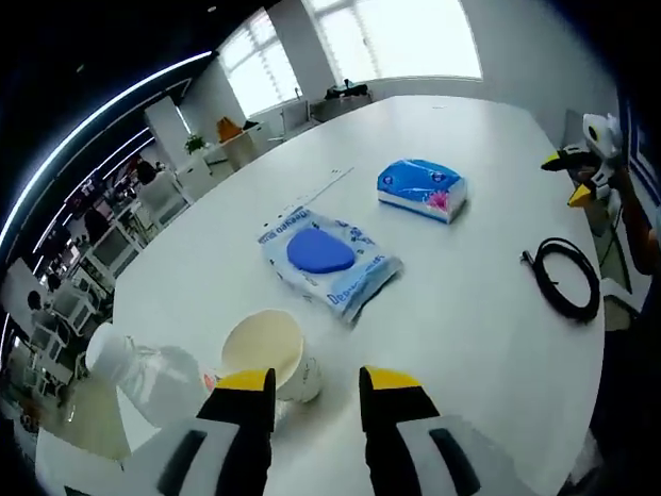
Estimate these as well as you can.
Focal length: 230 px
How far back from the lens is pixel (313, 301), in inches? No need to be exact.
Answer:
About 11 inches.
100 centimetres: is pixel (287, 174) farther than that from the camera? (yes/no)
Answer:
No.
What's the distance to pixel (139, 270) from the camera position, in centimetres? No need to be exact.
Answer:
It's about 56 centimetres away.
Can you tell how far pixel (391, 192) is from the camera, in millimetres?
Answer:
The depth is 362 millimetres.
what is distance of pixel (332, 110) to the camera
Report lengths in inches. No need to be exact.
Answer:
87 inches, roughly.
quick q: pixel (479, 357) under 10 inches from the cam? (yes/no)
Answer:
Yes.
